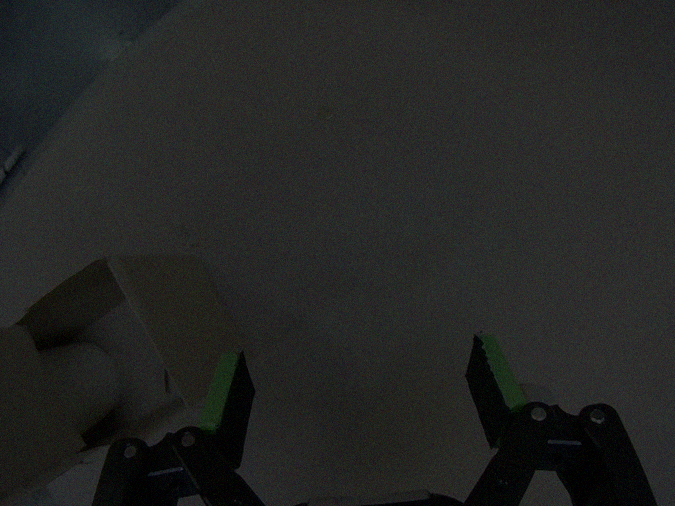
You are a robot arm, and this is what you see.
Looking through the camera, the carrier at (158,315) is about 6.8 inches away.
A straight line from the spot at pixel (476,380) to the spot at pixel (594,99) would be 9.2 inches long.
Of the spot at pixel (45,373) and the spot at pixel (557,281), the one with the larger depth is the spot at pixel (557,281).
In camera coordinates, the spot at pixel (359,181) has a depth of 9.5 inches.
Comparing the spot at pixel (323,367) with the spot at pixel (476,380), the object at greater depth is the spot at pixel (323,367).
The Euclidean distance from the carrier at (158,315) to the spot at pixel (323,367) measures 4.4 inches.
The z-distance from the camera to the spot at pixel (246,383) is 5.2 inches.
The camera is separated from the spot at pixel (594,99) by 8.7 inches.
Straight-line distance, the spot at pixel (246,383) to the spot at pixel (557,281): 7.9 inches.
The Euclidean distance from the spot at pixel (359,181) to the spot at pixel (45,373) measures 9.0 inches.
